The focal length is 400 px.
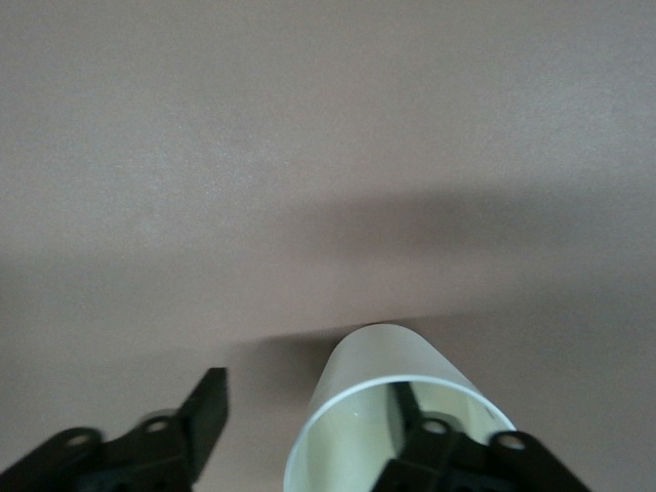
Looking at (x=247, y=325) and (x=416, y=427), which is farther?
(x=247, y=325)

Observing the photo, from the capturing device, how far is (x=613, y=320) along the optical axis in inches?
7.65

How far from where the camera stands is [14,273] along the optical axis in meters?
0.199

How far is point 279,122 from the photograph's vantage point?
0.186m

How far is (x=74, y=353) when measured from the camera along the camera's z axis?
8.02 inches

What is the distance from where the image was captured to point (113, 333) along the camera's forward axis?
0.202 metres

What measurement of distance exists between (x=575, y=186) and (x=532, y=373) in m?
0.094

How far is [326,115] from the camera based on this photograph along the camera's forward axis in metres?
0.185

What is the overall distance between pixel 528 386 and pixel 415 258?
0.088m

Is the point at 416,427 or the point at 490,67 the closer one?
the point at 416,427

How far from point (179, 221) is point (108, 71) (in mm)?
77

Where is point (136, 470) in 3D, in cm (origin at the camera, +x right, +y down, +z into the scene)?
(-4.4, 4.9, 8.8)

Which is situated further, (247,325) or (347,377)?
(247,325)

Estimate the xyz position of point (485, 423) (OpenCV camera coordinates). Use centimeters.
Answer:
(5.7, 6.4, 14.6)

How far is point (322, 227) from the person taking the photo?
0.192 metres

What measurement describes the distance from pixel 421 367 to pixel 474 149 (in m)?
0.108

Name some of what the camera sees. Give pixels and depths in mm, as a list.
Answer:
- cup (384, 359): 141 mm

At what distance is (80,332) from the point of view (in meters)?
0.202
